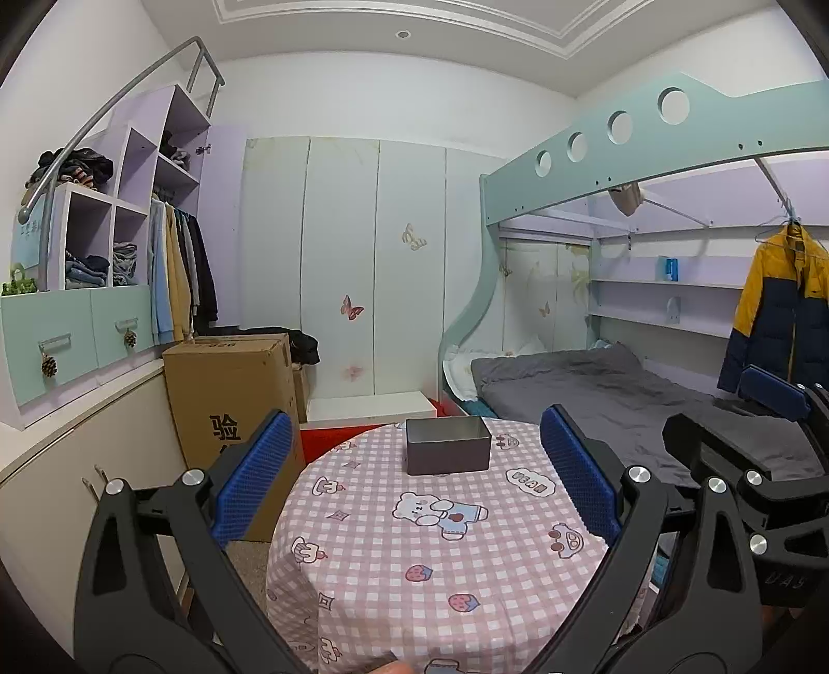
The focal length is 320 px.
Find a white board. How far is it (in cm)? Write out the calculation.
Position in the image: (413, 171)
Edge pixels: (375, 269), (442, 270)
Span in pixels = √((442 − 375)² + (270 − 269)²) = 67 px
Physical span ≈ 37.4 cm
Distance from the camera = focal length × physical span / span in pixels = 320 × 37.4 / 67 = 178.6 cm
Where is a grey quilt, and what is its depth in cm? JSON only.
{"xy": [620, 403], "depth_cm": 113.1}
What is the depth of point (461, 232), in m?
1.78
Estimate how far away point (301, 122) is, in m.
1.50
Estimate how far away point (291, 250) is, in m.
1.56
